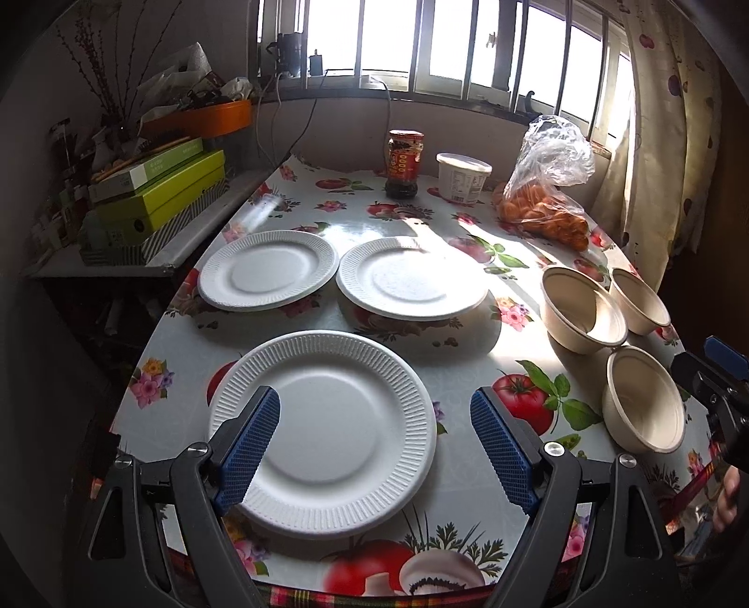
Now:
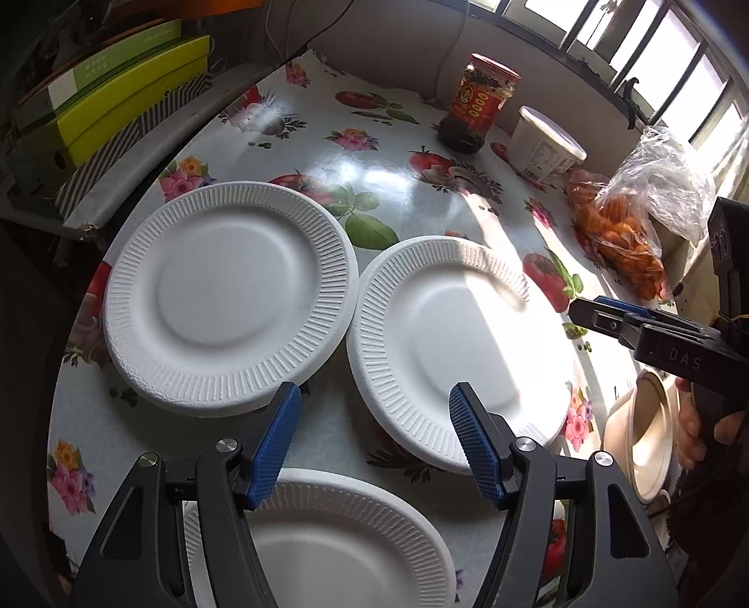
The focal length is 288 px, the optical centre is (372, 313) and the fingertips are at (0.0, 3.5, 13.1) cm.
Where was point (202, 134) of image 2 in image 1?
[240, 211]
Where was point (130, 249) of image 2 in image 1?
[211, 262]
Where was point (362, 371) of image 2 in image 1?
[344, 285]
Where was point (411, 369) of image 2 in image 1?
[374, 288]
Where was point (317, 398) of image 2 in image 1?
[322, 309]
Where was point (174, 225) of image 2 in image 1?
[236, 252]
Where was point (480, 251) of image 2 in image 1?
[412, 240]
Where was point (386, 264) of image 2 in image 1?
[354, 251]
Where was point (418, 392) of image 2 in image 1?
[379, 296]
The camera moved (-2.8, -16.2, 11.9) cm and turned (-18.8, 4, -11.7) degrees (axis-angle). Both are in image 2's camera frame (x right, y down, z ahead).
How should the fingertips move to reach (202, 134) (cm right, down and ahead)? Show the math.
Match in image 1: (240, 211)
Lens distortion: too large to triangulate
Depth ~ 19.7 cm
Right of the camera ~ -16.0 cm
Down from the camera ~ -16.9 cm
From the fingertips = (right, down, depth) - fingertips = (-16.0, -16.9, 19.7) - (0.0, 3.5, 13.1) = (-16.0, -20.4, 6.6) cm
Between the fingers? no
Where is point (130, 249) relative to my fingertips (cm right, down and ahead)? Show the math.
Match in image 1: (211, 262)
Lens distortion: significant, but it mostly cancels in the depth
With the camera's turn undone = (211, 262) rotated by (18.8, -4, 11.7) degrees = (184, 107)
Parallax in y = 107 - 249 = -142 px
Pixels from centre = 107 - 313 = -206 px
Depth = (focal length * move down - pixels from centre * move ahead) / parallax = (288 * (-16.2) - (-206) * 11.9) / (-142) = (-4665.6 - (-2451.4)) / (-142) = -2214.2 / (-142) = 15.6 cm
Right of the camera ~ -18.3 cm
Down from the camera ~ -4.9 cm
From the fingertips = (right, down, depth) - fingertips = (-18.3, -4.9, 15.6) - (0.0, 3.5, 13.1) = (-18.3, -8.4, 2.5) cm
Between the fingers? no
